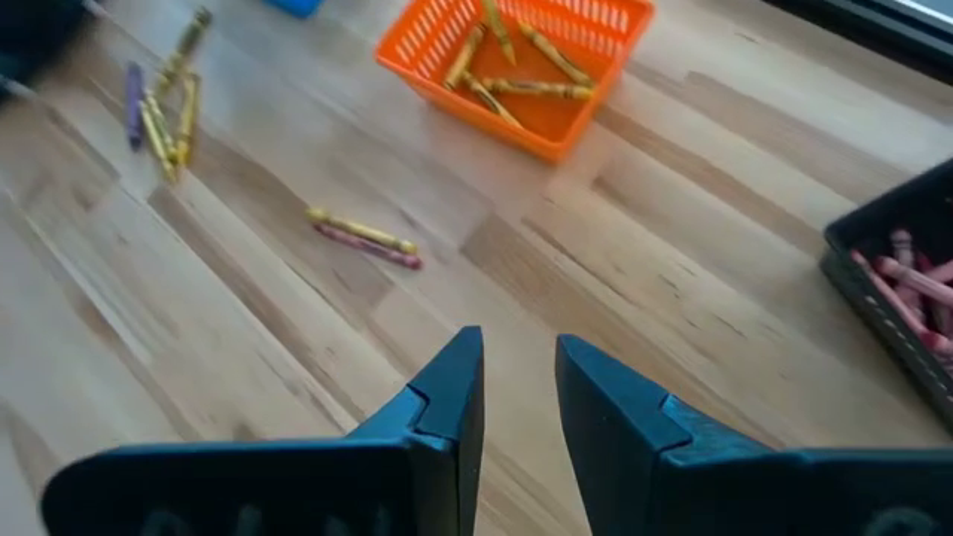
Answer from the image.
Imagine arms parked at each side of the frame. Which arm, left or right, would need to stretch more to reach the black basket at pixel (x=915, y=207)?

Left

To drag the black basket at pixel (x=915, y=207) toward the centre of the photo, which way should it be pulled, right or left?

Left

